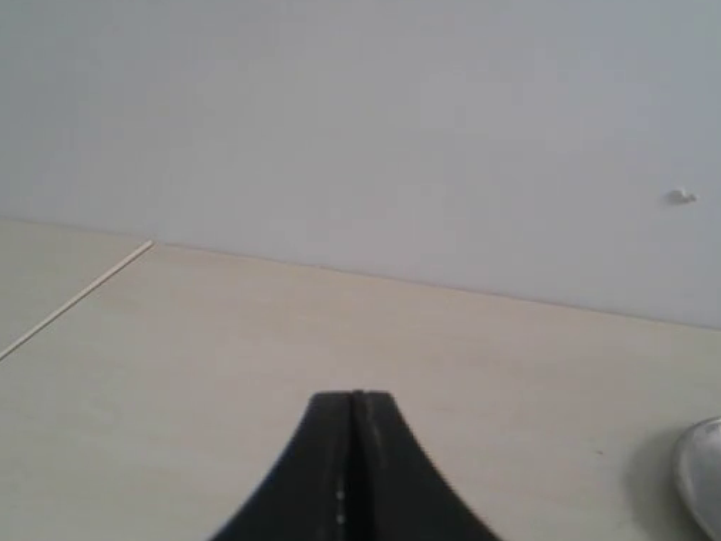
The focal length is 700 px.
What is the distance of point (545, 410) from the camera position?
52.4 centimetres

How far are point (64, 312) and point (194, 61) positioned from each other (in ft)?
0.844

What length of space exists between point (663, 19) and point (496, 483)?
388mm

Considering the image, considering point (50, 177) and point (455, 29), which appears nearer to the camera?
point (455, 29)

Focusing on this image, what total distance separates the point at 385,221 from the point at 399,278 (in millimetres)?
65

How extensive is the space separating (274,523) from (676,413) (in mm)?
524

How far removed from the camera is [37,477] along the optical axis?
423mm

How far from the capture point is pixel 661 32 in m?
0.569

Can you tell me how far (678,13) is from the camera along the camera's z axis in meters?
0.560

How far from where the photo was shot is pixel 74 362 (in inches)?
21.30

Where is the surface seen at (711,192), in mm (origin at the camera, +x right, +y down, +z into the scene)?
(307, -68, 622)

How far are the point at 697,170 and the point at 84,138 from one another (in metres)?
0.584

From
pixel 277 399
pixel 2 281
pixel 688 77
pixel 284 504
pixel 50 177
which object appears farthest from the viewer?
pixel 50 177

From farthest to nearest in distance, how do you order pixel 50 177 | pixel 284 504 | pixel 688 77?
pixel 50 177 → pixel 688 77 → pixel 284 504

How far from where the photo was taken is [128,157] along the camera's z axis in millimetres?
715

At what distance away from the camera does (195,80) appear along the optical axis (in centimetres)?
66.1

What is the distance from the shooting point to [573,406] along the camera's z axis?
53.3 cm

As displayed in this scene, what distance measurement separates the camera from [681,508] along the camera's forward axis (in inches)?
17.23

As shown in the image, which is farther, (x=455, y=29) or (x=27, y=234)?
(x=27, y=234)

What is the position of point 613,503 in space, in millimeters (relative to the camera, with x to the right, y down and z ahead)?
(155, 142, 438)

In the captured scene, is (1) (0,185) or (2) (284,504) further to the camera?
(1) (0,185)

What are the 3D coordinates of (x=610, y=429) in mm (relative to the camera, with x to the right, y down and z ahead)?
(178, 113, 509)

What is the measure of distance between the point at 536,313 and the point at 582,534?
0.289 metres
